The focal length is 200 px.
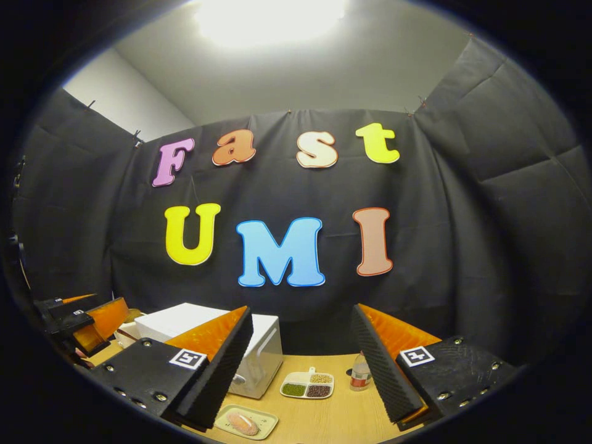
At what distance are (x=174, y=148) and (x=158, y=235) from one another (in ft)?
1.951

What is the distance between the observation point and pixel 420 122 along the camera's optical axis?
744 mm

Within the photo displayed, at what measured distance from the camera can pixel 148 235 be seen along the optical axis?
80.0 centimetres

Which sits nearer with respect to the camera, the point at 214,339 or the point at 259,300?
the point at 214,339

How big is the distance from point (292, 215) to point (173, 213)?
0.587 metres

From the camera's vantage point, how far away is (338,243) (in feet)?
2.425

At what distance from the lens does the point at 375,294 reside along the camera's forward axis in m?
0.679

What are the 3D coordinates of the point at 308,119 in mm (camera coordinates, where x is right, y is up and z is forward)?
(65, 626, 931)

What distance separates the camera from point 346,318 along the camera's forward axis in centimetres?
67.1

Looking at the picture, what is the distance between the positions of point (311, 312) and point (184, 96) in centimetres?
294.5

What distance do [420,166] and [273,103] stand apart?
2.027 m

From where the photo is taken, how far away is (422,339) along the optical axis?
75 mm

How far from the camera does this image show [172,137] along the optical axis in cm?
98.1

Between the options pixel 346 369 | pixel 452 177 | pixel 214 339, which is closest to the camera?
pixel 214 339

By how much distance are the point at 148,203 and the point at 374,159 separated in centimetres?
117.9

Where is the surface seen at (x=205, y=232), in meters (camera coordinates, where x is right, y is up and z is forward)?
(-0.400, -0.052, 0.799)

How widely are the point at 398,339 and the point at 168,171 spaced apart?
118.8cm

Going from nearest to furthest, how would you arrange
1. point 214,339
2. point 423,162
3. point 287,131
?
point 214,339
point 423,162
point 287,131

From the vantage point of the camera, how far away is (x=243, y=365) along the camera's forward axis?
1.012ft

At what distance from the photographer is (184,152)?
0.925 m

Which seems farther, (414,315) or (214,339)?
(414,315)

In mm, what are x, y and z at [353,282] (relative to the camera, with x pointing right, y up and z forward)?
(218, -261, 700)
